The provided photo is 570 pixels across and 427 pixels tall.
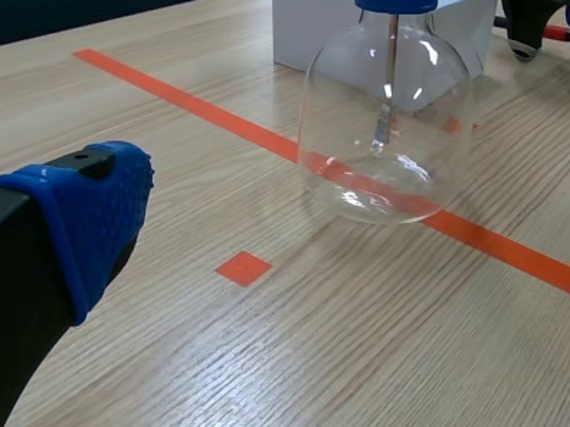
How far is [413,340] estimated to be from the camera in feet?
0.782

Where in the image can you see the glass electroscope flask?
(383, 128)

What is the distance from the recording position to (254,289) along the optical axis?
10.41 inches

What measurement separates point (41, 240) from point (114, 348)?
16.0 centimetres

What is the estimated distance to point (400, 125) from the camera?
26.6cm

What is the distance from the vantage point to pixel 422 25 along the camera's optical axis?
265 mm

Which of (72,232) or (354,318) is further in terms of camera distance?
(354,318)

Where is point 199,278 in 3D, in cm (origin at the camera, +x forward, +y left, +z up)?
(27.0, 4.0, -3.0)

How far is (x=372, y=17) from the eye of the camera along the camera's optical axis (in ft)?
0.862

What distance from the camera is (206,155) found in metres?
0.363

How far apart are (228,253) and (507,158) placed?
20.1 centimetres

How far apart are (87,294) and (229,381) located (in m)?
0.134

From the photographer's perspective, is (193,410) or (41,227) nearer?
(41,227)

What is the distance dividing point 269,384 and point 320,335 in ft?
0.104

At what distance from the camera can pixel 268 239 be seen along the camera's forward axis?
0.967ft

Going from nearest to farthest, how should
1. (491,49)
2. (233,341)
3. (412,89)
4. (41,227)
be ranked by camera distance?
(41,227) < (233,341) < (412,89) < (491,49)

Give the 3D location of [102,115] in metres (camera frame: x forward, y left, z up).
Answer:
(0.408, 0.129, 0.070)

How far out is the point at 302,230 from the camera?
301 millimetres
